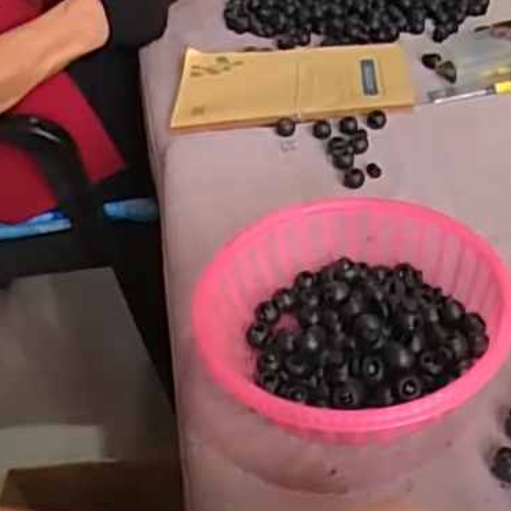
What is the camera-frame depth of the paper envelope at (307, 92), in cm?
69.3
